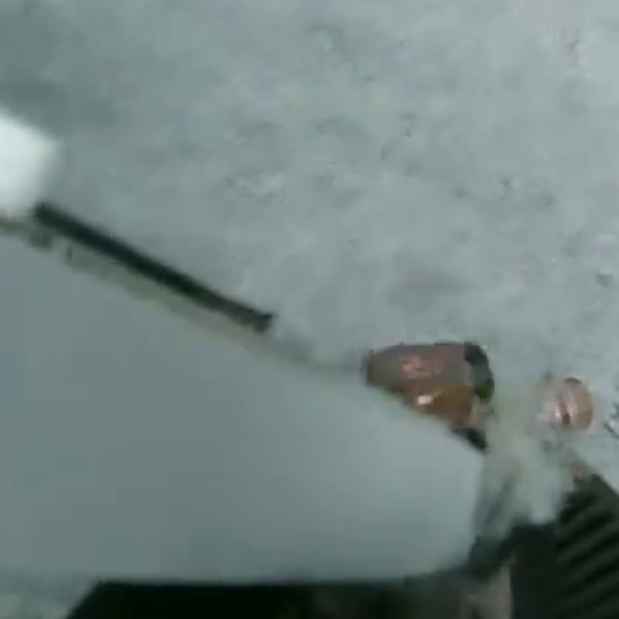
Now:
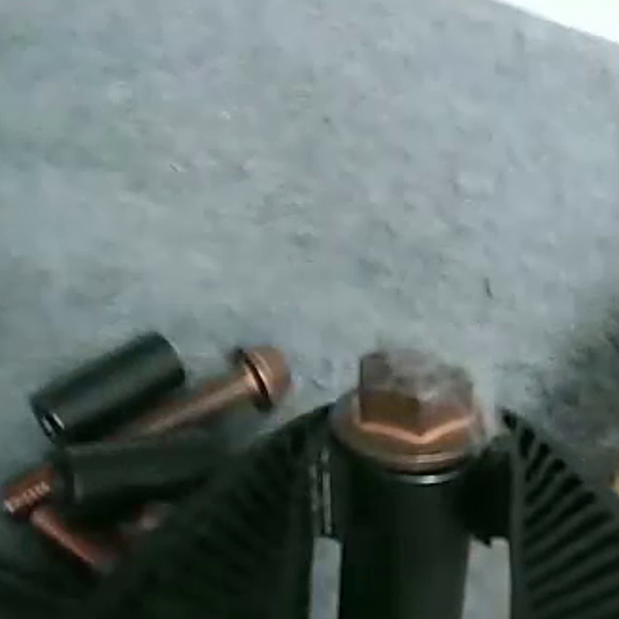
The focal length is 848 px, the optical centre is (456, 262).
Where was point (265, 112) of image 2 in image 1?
[574, 145]
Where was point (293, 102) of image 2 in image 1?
[601, 140]
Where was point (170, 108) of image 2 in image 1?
[489, 127]
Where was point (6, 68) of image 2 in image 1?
[352, 66]
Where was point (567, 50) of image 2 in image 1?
out of view
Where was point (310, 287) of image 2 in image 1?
[608, 330]
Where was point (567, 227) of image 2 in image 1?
out of view
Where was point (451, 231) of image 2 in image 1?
out of view
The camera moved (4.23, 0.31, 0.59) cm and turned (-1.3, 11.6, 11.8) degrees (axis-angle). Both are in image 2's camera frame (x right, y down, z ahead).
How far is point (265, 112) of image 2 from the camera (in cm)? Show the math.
Match in image 1: (574, 145)
Lens distortion: small
With the camera's turn undone = (574, 145) rotated by (1.3, -11.6, -11.8) degrees = (374, 122)
Disparity in x = 374 − 265 = 109 px
Pixels from centre = 374 − 456 = -82 px
Depth = (focal length × move right − pixels from centre × move ahead) / disparity = (848 × 4.23 − (-82) × 0.59) / 109 = (3587.04 − (-48.38)) / 109 = 3635.42 / 109 = 33.4 cm
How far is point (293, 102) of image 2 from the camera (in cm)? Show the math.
Match in image 1: (601, 140)
Lens distortion: small
With the camera's turn undone = (601, 140) rotated by (1.3, -11.6, -11.8) degrees = (400, 112)
Disparity in x = 400 − 293 = 107 px
Pixels from centre = 400 − 456 = -56 px
Depth = (focal length × move right − pixels from centre × move ahead) / disparity = (848 × 4.23 − (-56) × 0.59) / 107 = (3587.04 − (-33.04)) / 107 = 3620.08 / 107 = 33.8 cm
